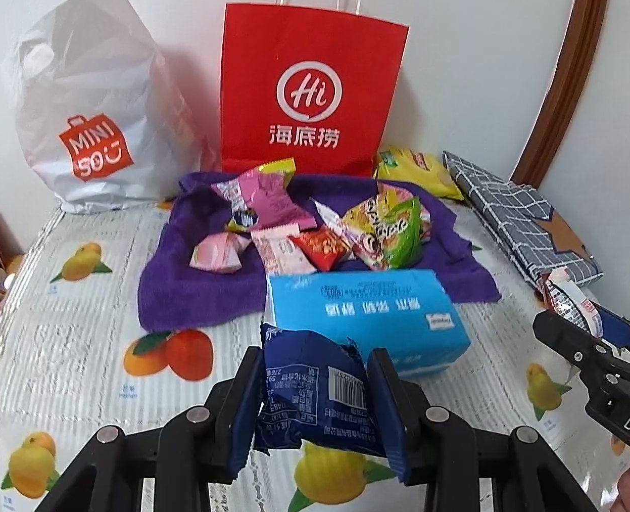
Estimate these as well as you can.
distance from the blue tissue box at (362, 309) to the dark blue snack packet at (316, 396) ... 140 millimeters.
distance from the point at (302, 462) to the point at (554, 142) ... 790 millimeters.
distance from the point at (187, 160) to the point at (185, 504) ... 416 millimeters.
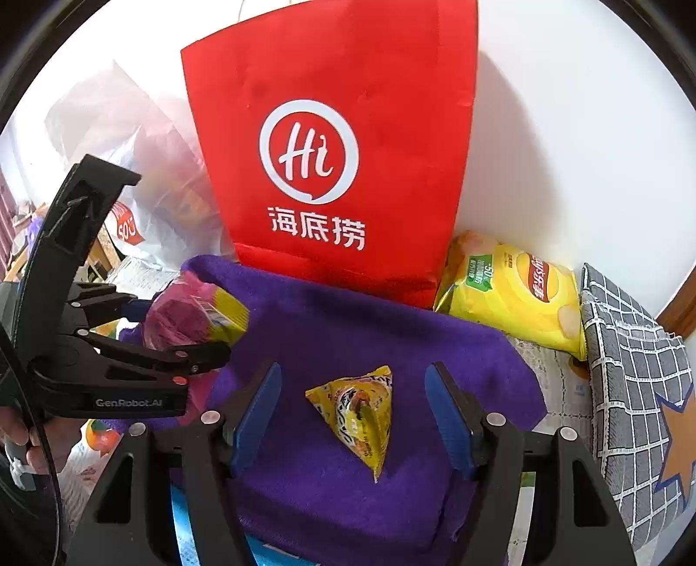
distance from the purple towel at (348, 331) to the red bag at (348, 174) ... 136 millimeters.
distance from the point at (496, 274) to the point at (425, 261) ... 90 millimeters.
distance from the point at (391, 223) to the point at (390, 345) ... 106 millimeters.
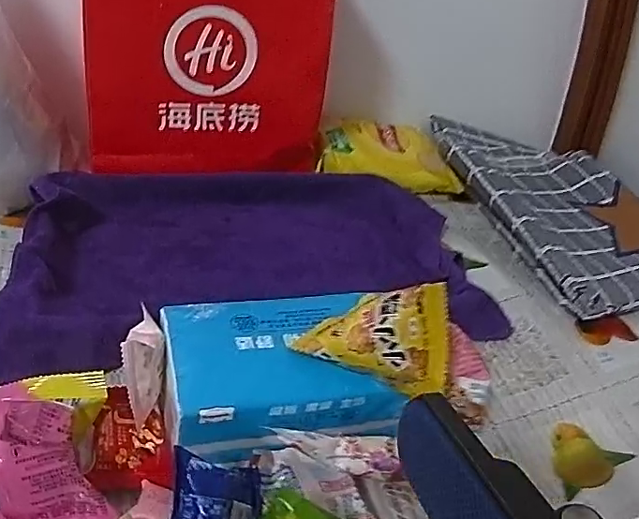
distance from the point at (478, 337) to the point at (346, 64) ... 365 millimeters.
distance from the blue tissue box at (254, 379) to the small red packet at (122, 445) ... 81 millimeters.
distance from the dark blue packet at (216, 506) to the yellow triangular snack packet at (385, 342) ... 117 millimeters.
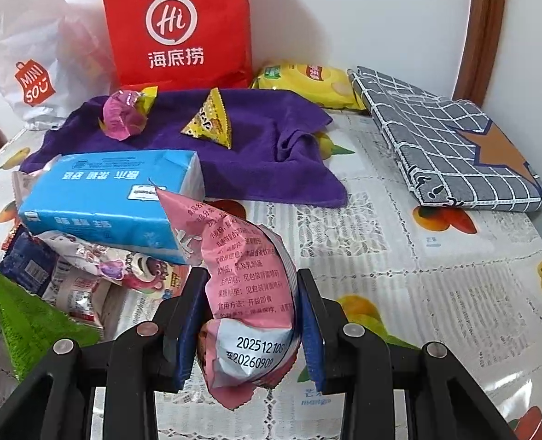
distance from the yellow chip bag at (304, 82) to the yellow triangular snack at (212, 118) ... 195 millimeters.
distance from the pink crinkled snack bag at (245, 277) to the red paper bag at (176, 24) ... 408 millimeters.
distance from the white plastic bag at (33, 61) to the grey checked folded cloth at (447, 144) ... 666 millimeters.
